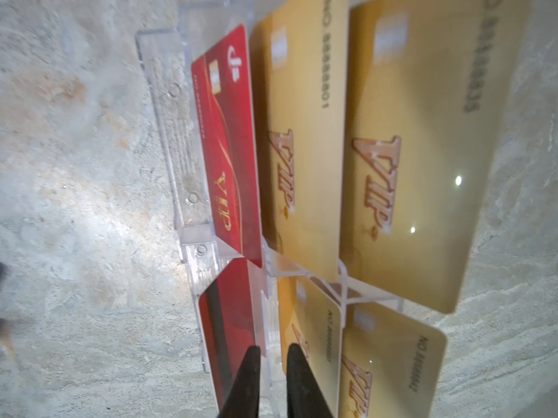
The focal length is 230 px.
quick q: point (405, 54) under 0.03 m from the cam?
nope
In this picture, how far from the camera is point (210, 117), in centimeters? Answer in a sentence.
From the viewpoint of this photo, point (210, 117) is 11.2 cm away.
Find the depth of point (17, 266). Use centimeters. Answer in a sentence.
Point (17, 266) has a depth from the camera of 15.4 cm.
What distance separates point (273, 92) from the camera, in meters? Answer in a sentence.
The camera sees point (273, 92) at a depth of 0.088 m.
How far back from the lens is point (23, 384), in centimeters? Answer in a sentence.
Point (23, 384) is at a depth of 17.9 cm.
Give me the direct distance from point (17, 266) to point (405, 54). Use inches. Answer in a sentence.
A straight line from point (17, 266) to point (405, 54) would be 9.7 in long.
